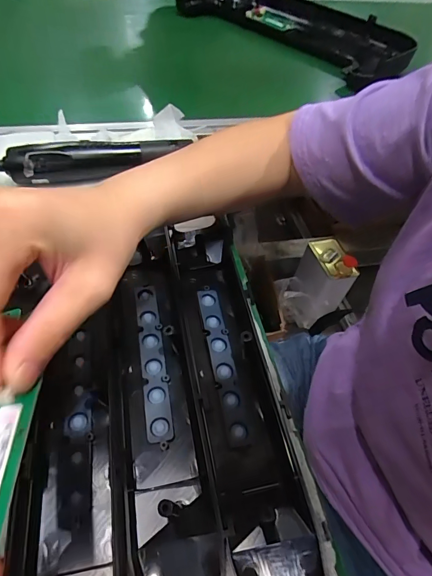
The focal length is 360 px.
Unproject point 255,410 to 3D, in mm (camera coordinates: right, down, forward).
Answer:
(27, 85, 250)

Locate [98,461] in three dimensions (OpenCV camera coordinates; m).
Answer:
(-0.074, 0.108, 0.220)

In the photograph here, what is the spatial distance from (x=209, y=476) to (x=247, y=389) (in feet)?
0.21

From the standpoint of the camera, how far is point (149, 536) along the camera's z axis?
0.649ft

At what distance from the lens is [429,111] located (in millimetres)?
236

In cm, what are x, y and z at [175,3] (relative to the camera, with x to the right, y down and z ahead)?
(-9.1, -63.3, 80.9)

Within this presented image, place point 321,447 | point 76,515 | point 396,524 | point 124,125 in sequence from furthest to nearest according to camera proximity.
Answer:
point 124,125 → point 321,447 → point 396,524 → point 76,515

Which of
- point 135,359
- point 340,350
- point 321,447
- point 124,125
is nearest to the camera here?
point 135,359

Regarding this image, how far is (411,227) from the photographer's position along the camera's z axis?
273 mm

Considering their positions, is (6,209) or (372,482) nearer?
(6,209)

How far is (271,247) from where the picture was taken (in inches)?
49.75

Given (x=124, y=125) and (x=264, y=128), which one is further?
(x=124, y=125)

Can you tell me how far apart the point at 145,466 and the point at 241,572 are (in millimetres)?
76

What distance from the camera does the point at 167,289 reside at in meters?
0.31

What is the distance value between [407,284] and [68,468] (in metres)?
0.26

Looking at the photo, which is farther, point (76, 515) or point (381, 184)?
point (381, 184)

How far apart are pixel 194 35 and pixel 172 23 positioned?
47mm

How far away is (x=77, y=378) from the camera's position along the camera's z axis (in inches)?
9.72

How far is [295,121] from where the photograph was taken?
32.2 cm

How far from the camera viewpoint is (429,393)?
0.824 feet

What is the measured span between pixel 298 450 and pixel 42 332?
0.601 ft

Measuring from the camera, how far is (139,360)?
0.862ft

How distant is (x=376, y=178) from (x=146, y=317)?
20.8 cm
